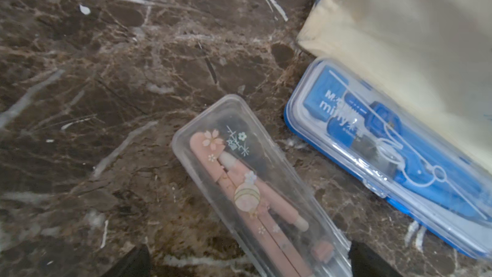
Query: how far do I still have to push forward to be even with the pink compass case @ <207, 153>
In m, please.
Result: Approximately 0.028 metres
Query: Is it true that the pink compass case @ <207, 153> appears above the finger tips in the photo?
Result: Yes
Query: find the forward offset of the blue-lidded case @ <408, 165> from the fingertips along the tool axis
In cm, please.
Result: Approximately 4.3 centimetres
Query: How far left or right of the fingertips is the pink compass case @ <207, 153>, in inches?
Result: 0.8 inches left
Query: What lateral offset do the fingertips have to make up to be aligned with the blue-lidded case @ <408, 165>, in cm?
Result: 9.7 centimetres right
